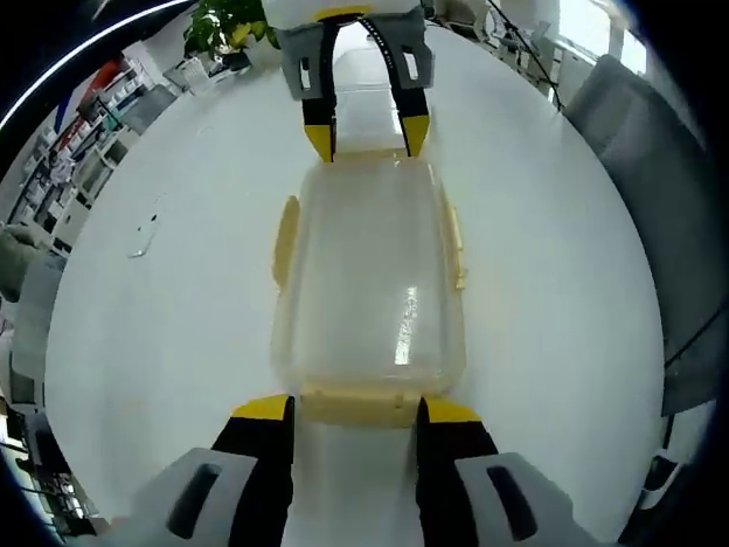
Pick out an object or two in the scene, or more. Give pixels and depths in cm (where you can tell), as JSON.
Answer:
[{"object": "green plant", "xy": [226, 22]}, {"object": "clear plastic food container", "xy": [370, 292]}, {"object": "white tabletop", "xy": [548, 275], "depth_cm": 14.0}]

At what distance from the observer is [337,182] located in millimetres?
194

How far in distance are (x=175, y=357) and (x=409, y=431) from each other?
0.603ft

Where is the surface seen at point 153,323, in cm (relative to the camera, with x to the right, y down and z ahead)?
(-19.9, 4.5, 16.7)

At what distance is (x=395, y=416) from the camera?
111 millimetres

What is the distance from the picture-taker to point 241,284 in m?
0.17

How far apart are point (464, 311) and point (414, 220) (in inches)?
2.80

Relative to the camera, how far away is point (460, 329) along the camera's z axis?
0.441ft

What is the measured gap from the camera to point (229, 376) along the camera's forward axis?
0.458 feet

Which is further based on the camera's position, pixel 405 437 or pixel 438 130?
pixel 438 130

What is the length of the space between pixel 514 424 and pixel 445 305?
3.46 inches

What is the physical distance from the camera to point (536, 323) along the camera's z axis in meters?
0.13

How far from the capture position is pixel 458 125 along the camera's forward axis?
219 millimetres

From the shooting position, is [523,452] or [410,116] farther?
[410,116]

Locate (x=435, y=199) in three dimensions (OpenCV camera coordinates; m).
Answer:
(0.053, -0.056, 0.174)

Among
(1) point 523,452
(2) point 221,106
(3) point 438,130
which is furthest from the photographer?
(2) point 221,106

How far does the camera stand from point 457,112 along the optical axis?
232 mm

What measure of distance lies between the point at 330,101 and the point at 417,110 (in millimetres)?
64
